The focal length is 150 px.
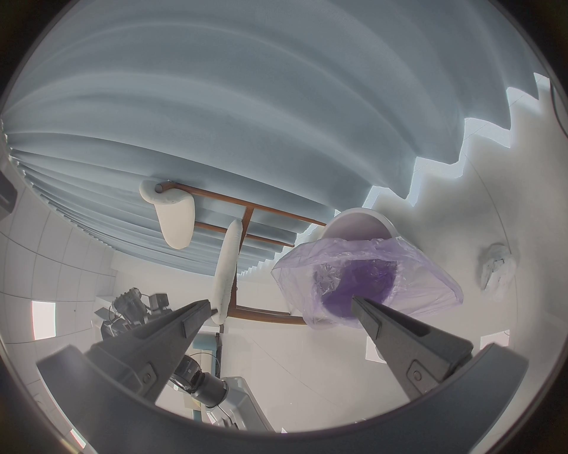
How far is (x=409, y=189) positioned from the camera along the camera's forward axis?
0.362m

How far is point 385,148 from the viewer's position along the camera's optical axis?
291 millimetres

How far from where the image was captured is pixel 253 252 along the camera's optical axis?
104.4 centimetres

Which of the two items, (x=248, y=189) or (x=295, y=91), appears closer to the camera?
(x=295, y=91)

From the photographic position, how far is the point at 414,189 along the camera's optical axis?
363 millimetres

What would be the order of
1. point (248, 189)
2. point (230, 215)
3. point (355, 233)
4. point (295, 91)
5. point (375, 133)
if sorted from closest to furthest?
1. point (295, 91)
2. point (375, 133)
3. point (355, 233)
4. point (248, 189)
5. point (230, 215)

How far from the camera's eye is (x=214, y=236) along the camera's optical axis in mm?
840

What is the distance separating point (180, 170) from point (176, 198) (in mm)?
97

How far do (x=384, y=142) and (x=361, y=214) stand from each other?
178 mm

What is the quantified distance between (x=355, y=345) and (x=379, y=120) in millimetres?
638

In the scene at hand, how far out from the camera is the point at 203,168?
43.7 centimetres

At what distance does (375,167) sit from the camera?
1.001 feet

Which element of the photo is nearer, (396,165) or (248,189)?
(396,165)

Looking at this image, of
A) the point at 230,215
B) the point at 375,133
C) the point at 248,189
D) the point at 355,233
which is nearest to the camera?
the point at 375,133

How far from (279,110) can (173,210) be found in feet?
2.018

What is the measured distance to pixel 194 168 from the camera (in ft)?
1.409

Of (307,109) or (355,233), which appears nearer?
(307,109)

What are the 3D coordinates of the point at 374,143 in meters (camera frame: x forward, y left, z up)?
(0.279, -0.200, 0.183)

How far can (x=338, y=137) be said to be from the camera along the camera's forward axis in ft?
0.838

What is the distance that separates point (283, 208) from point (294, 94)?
42.1 cm

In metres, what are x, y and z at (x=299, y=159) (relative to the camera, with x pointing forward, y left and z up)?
(0.404, -0.045, 0.189)

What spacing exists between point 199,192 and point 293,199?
35.0 cm

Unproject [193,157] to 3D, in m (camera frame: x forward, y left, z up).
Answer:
(0.336, 0.229, 0.177)
